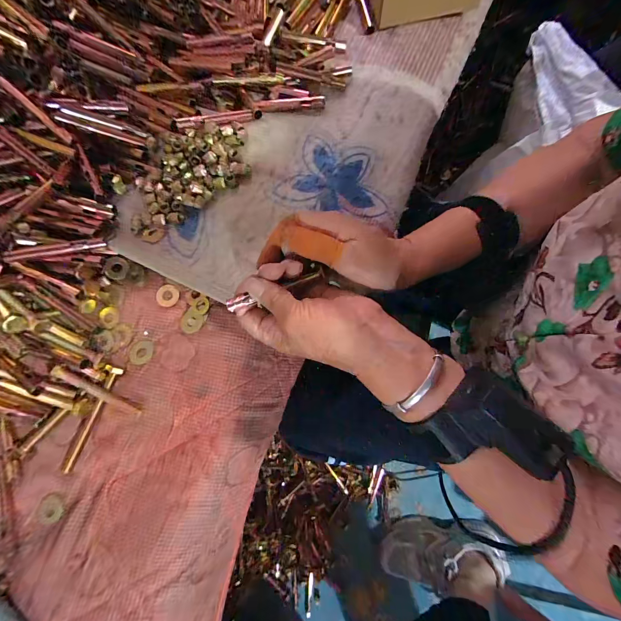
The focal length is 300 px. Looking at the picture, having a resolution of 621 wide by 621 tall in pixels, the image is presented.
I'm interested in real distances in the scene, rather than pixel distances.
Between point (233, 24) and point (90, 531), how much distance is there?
569 mm

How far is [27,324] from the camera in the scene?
28.5cm

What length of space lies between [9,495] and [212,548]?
0.645 ft

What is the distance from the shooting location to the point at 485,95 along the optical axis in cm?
66.4

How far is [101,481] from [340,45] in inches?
21.58

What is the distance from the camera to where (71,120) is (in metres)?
0.317

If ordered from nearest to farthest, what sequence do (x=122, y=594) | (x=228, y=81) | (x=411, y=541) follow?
(x=122, y=594) → (x=228, y=81) → (x=411, y=541)

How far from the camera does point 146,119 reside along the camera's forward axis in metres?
0.347

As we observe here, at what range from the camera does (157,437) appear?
0.931ft

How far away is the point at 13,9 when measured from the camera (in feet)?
1.013

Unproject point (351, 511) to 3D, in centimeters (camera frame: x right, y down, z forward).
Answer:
(9.3, 45.0, 67.0)

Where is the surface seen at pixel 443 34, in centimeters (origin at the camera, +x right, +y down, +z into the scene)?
(16.8, -34.8, 37.7)

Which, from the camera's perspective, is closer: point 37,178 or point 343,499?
point 37,178

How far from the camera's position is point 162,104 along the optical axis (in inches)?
13.63

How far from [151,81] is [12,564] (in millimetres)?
511

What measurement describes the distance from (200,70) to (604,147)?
407 mm

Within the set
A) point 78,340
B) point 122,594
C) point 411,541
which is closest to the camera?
point 122,594

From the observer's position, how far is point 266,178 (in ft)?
1.086

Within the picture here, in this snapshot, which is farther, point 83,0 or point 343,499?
point 343,499

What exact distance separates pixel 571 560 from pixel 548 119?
53.2cm

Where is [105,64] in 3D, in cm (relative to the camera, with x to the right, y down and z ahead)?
(-23.6, -28.4, 34.4)

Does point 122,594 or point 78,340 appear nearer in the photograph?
point 122,594

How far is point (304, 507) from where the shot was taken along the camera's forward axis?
0.658 m
